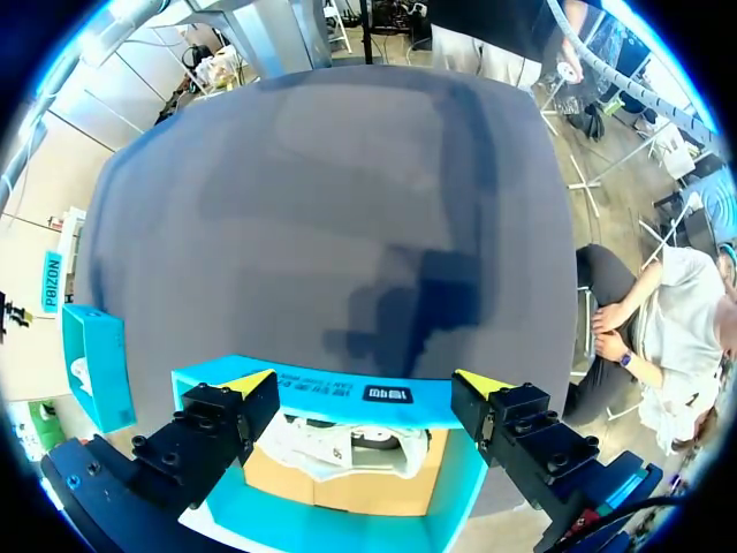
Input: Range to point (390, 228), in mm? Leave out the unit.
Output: 353
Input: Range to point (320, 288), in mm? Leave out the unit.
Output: 352
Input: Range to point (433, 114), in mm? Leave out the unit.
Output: 371
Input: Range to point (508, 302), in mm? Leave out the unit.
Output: 328
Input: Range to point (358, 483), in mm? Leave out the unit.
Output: 306
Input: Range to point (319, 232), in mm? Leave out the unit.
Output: 361
